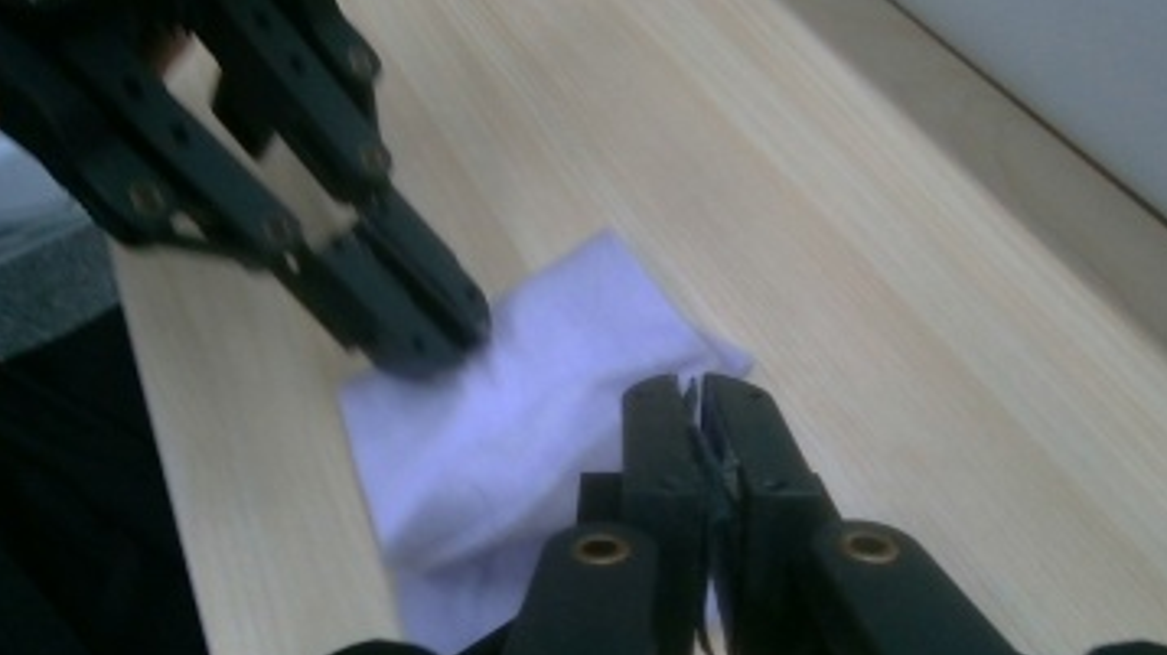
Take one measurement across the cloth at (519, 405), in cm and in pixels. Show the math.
Real size ≈ 9.6 cm
Edge pixels: (383, 550), (643, 275)
Apparent size = √((643 − 383)² + (550 − 275)²) = 378 px
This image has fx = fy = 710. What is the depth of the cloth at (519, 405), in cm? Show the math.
Distance = focal length × real size / apparent size = 710 × 9.6 / 378 = 18.0 cm
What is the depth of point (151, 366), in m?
0.201
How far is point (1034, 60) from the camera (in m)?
0.198
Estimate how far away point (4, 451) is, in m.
0.309
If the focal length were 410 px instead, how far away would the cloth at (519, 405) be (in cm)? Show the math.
Distance = focal length × real size / apparent size = 410 × 9.6 / 378 = 10.4 cm
